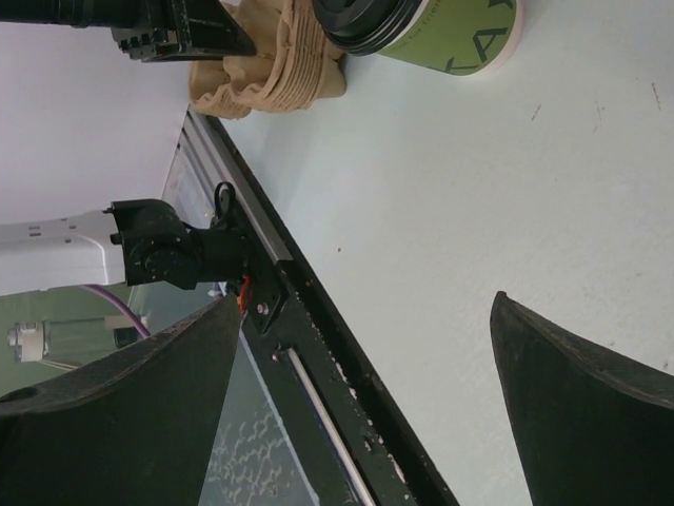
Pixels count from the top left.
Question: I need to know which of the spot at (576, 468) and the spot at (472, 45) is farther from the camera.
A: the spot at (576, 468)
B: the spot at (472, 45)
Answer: B

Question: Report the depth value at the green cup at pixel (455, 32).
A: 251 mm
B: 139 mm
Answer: A

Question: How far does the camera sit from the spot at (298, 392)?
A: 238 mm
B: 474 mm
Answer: B

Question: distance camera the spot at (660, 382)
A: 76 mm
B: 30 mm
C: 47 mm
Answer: A

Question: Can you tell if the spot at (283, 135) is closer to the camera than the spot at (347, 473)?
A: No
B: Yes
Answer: A

